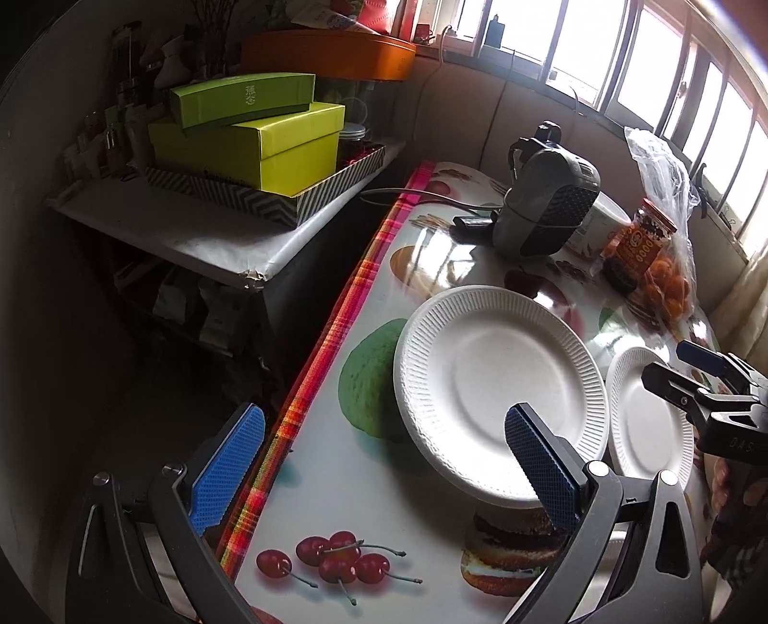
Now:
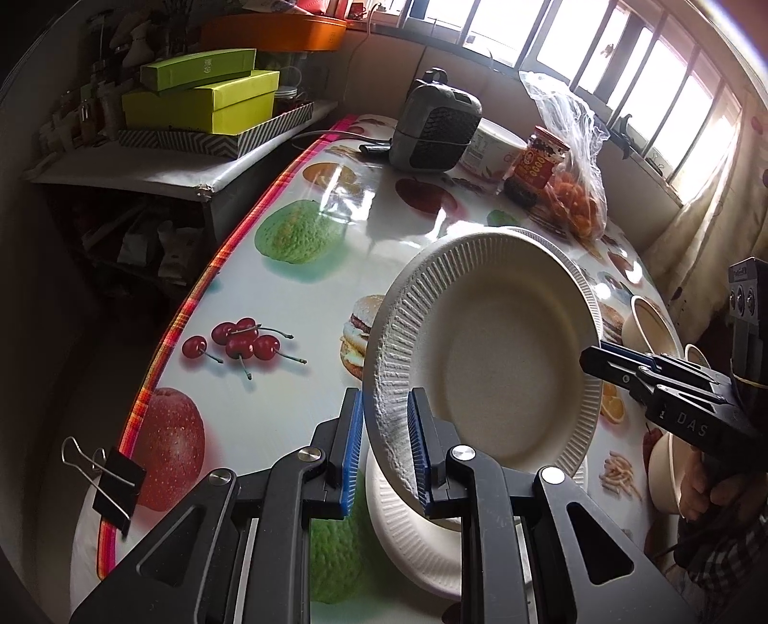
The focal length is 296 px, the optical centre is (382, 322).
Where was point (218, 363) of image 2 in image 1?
[311, 587]
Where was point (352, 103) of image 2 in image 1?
[423, 144]
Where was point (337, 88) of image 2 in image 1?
[406, 125]
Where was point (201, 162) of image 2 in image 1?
[247, 227]
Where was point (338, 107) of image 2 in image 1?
[407, 148]
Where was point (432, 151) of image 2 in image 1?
[545, 237]
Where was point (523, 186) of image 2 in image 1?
[626, 271]
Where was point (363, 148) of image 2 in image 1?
[458, 221]
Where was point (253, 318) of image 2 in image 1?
[351, 531]
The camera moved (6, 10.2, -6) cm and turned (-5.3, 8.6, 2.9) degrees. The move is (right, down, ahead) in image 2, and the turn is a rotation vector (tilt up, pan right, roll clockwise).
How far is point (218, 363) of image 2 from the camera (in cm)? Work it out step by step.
Match in image 1: (311, 587)
Lens distortion: too large to triangulate
Depth by eye: about 16.9 cm
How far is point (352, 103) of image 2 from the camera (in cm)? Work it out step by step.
Match in image 1: (423, 144)
Lens distortion: too large to triangulate
Depth by eye: about 56.0 cm
